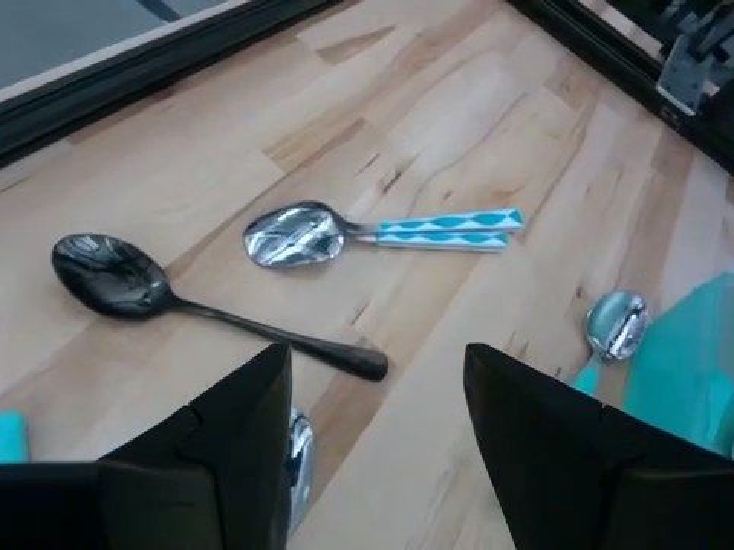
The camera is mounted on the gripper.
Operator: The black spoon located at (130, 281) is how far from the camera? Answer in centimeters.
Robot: ~21.9 cm
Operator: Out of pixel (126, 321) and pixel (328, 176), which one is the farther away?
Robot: Pixel (328, 176)
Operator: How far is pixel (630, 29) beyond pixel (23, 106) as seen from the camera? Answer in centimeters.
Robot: ~40.7 cm
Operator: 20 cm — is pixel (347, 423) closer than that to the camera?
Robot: No
